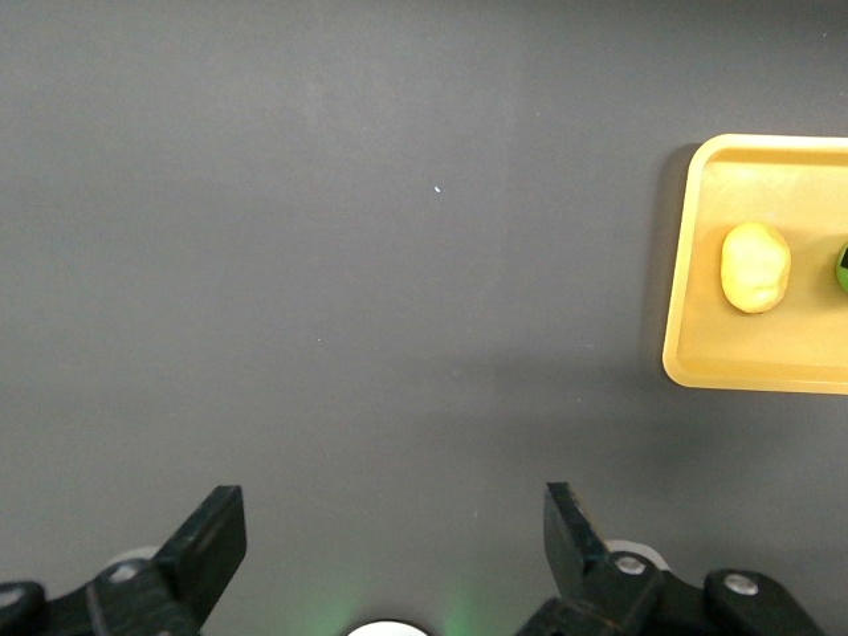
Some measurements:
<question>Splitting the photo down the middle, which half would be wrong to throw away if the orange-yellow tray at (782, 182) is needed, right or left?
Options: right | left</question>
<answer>right</answer>
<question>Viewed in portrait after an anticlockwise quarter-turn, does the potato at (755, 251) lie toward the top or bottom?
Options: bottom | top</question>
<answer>top</answer>
